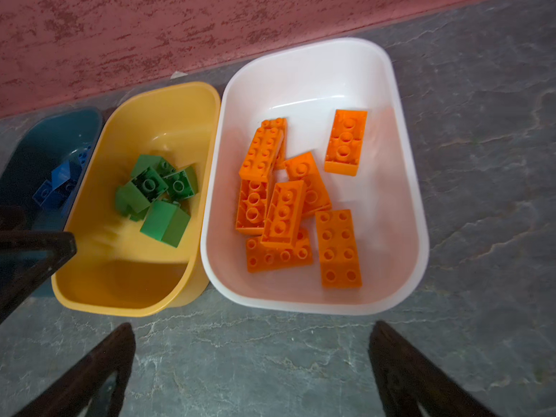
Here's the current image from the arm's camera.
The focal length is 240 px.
Camera distance of the surface at (120, 114)?
[1] 9.2 cm
[2] 29.0 cm
[3] 16.3 cm
[4] 5.1 cm
Answer:
2
How far away does the surface at (113, 398) sit from the point where this was shot?
[1] 7.8 cm
[2] 12.7 cm
[3] 20.7 cm
Answer:
1
What's the depth to the surface at (14, 199)?
[1] 56.4 cm
[2] 105.5 cm
[3] 30.2 cm
[4] 16.1 cm
Answer:
3
How far do you reckon the surface at (391, 79) is from the surface at (75, 122)?
[1] 41.6 cm
[2] 86.6 cm
Answer:
1
How much larger is the depth of the surface at (75, 122) than that of the surface at (391, 79)?
[1] 19.4 cm
[2] 10.6 cm
Answer:
2
Depth to the surface at (350, 292), please.
[1] 21.3 cm
[2] 14.4 cm
[3] 9.7 cm
[4] 6.6 cm
Answer:
1
I'd like the distance from the camera to the surface at (128, 196).
[1] 25.5 cm
[2] 11.9 cm
Answer:
1
